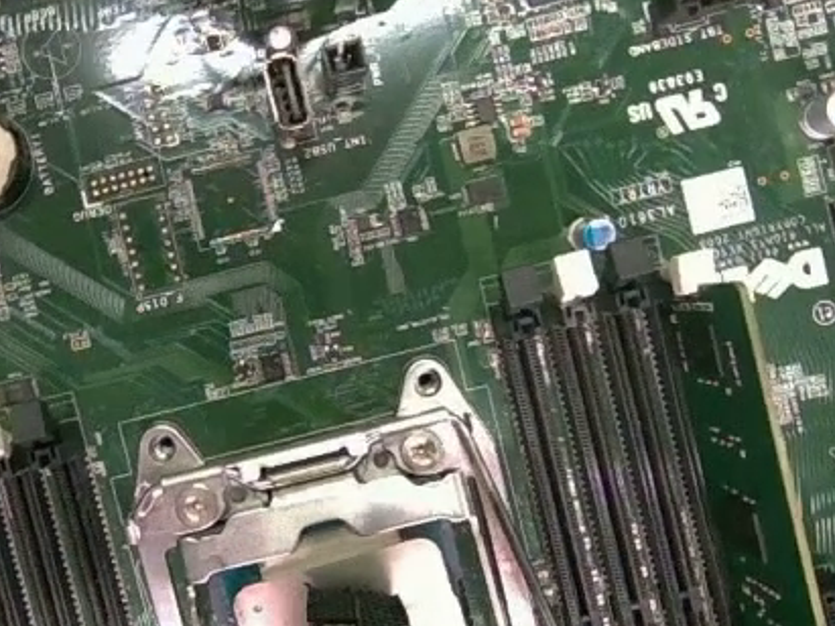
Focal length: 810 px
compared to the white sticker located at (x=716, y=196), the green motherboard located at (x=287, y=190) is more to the left in this shot.
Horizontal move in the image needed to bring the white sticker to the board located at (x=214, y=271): left.
